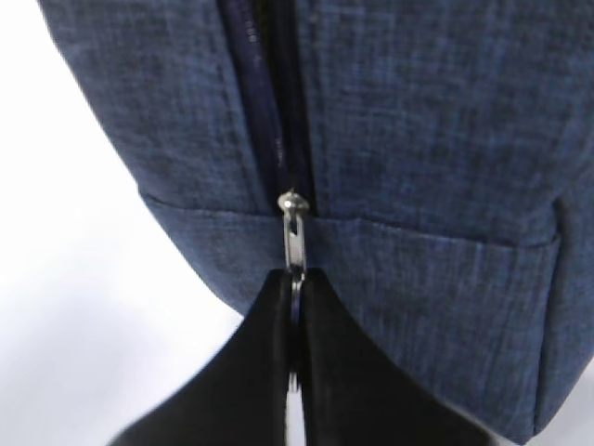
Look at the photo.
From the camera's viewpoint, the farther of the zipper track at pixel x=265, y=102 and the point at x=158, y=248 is the point at x=158, y=248.
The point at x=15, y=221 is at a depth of twenty-eight centimetres.
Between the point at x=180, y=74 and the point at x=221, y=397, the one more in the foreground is the point at x=221, y=397.
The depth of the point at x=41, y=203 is twenty-nine centimetres.
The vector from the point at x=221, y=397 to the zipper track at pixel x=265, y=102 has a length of five centimetres.
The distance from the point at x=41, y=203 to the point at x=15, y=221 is two centimetres.
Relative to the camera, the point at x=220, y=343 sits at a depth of twenty centimetres.
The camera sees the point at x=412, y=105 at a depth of eight centimetres.
